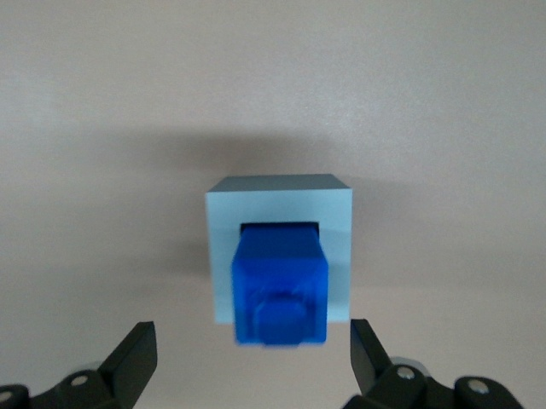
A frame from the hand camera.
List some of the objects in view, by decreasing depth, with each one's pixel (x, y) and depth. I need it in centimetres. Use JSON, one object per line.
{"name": "light blue square box", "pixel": [325, 200], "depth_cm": 20.7}
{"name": "blue block", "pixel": [280, 271], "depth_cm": 15.1}

